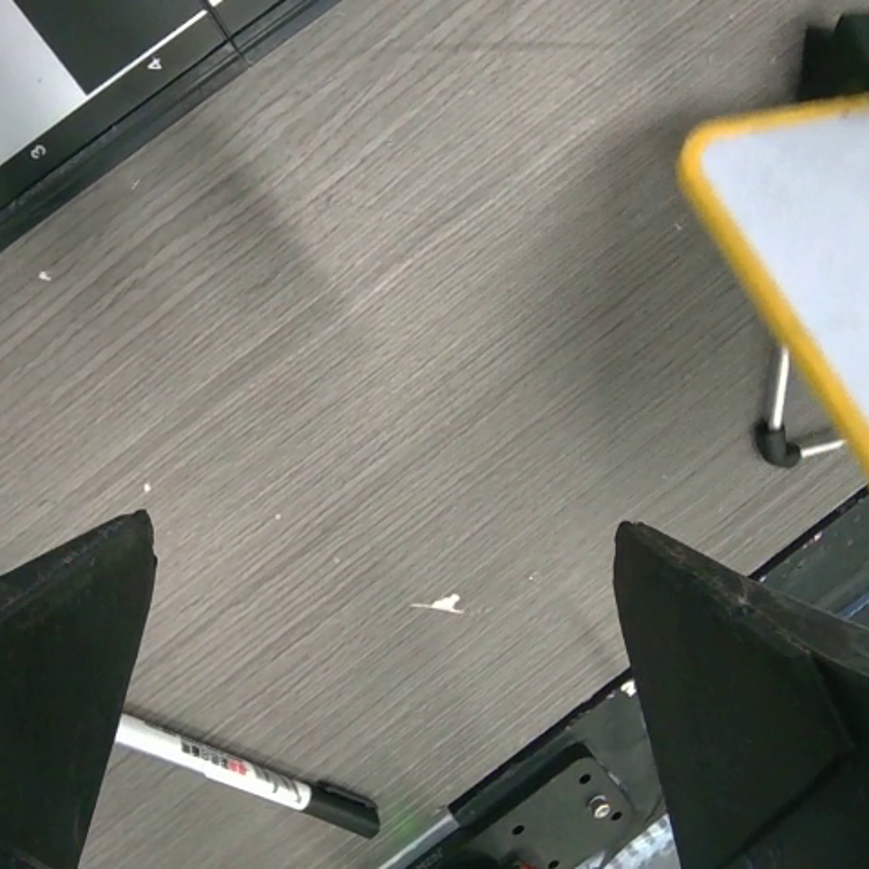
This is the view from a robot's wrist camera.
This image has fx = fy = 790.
In the photo, the marker is found to the left of the gripper.
The forward offset of the marker from the gripper's fingertips along the gripper's axis is 0.4 inches.
